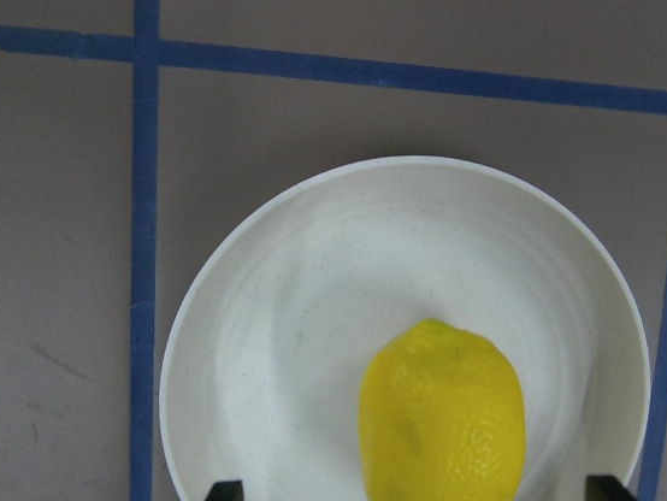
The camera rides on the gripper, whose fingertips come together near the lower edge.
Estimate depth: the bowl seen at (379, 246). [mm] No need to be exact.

235 mm

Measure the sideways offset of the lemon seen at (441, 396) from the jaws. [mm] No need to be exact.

right: 12 mm

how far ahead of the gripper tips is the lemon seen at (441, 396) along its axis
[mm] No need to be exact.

28 mm

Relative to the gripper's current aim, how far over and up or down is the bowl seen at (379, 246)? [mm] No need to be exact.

left: 8 mm, up: 67 mm

